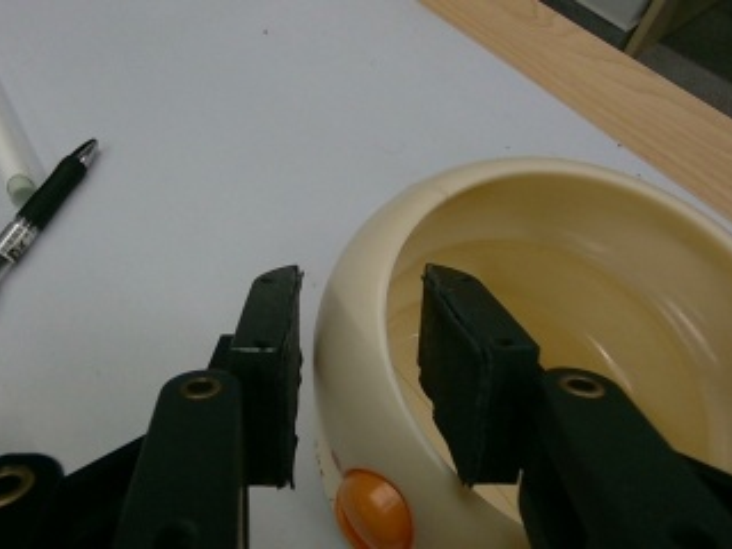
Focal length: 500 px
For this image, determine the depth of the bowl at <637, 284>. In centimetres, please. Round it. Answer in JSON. {"result_cm": 15}
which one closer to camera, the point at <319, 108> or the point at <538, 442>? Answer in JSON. {"result": "point at <538, 442>"}
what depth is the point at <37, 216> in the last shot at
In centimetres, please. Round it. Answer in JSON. {"result_cm": 21}
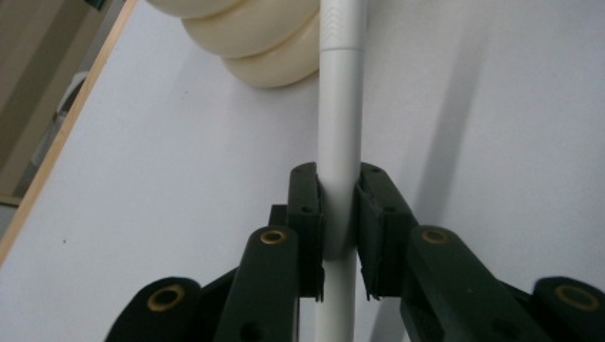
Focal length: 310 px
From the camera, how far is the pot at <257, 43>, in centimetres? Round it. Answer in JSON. {"result_cm": 16}
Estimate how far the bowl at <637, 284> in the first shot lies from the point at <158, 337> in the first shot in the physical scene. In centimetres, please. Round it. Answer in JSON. {"result_cm": 17}
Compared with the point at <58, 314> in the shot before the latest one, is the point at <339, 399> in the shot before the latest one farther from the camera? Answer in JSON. {"result": false}
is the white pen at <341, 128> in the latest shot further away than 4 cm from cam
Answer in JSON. {"result": true}
